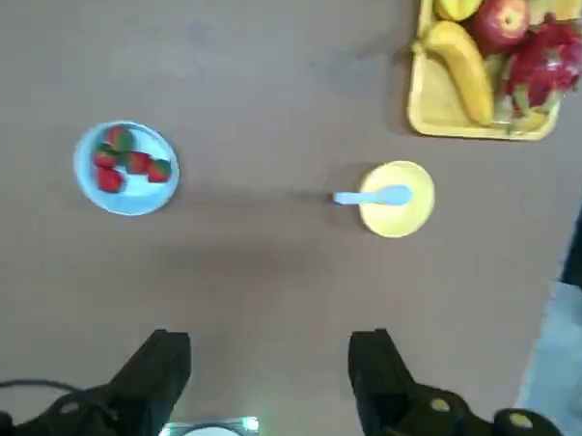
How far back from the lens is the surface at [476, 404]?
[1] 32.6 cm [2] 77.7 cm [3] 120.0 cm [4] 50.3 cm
2
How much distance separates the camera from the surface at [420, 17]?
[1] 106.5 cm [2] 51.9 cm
2
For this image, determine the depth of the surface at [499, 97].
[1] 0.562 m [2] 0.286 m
1
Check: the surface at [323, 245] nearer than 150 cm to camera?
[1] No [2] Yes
2
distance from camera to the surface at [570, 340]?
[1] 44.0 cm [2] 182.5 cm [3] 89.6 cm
2
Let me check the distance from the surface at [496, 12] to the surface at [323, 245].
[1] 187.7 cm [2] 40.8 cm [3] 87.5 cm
2
